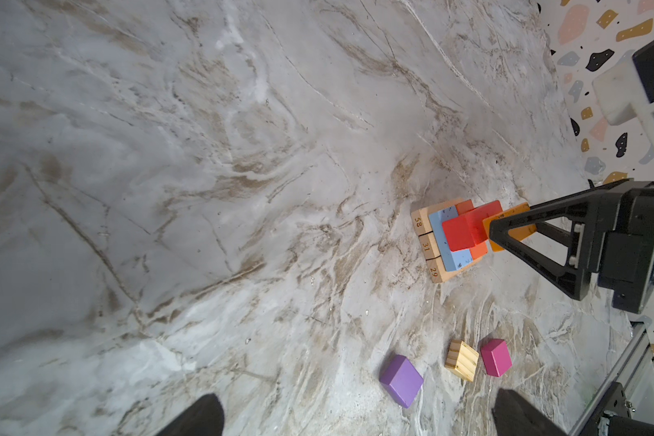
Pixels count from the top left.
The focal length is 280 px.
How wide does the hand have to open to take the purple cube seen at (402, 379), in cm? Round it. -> 3 centimeters
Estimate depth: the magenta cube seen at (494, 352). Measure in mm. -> 318 millimeters
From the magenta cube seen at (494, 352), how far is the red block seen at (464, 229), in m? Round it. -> 0.15 meters
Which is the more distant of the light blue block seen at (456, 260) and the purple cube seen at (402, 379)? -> the light blue block
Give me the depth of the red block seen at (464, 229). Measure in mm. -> 262 millimeters
